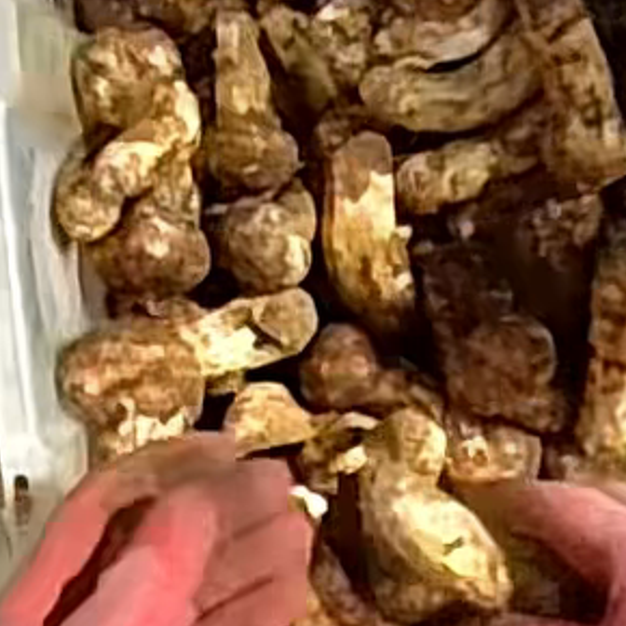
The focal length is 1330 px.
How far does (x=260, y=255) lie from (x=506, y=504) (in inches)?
5.67

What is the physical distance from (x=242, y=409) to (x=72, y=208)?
0.347 ft

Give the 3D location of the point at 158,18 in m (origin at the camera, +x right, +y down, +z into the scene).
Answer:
(-0.064, -0.123, 0.569)

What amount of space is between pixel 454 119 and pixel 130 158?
129 mm

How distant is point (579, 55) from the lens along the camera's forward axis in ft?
1.672

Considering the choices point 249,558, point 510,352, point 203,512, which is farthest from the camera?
point 510,352

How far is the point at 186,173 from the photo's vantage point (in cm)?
56.2

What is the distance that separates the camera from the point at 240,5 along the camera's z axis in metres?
0.573

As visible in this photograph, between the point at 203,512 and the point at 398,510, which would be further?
the point at 398,510

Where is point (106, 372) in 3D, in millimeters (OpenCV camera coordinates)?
(-79, 23, 513)

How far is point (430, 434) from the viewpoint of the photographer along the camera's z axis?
518 mm

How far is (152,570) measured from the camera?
0.357m

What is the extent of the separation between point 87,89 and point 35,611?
260 millimetres

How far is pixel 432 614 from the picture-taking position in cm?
55.0

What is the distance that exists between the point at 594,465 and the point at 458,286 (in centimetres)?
9.7

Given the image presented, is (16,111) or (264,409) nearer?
(16,111)

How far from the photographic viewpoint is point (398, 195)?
556mm

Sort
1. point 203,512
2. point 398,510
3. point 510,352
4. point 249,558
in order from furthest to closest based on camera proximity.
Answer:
point 510,352 > point 398,510 > point 249,558 > point 203,512

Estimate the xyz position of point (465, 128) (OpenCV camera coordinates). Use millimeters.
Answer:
(61, -74, 541)

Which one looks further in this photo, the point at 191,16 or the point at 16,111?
the point at 191,16

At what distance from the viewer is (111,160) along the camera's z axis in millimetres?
522

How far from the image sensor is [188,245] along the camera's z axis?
54.9 cm

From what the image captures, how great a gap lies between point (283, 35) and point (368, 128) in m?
0.058
